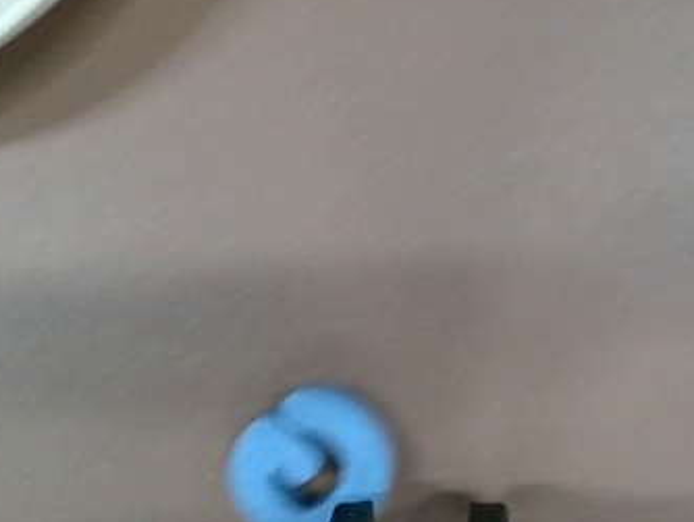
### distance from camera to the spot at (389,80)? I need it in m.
About 0.169 metres.

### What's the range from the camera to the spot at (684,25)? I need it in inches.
I'd estimate 6.1 inches.

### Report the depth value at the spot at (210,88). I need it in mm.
It's roughly 177 millimetres from the lens.

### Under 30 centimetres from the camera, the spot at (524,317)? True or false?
True

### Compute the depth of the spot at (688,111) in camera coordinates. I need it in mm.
Maybe 156 millimetres.

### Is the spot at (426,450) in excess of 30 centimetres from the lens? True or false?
False

